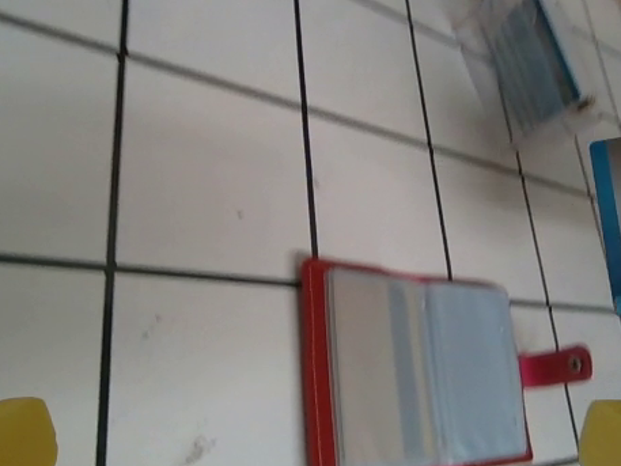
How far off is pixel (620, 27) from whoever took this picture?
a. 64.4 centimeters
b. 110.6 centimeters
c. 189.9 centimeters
a
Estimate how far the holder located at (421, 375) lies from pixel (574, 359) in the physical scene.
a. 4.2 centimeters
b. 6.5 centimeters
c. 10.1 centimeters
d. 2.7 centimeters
c
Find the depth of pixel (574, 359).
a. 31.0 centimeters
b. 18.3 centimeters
a
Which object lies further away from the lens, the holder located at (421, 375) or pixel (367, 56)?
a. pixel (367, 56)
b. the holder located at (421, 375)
a
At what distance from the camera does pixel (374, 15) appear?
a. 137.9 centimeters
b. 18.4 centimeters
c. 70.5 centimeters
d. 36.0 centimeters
d
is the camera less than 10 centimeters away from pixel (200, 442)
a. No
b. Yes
a
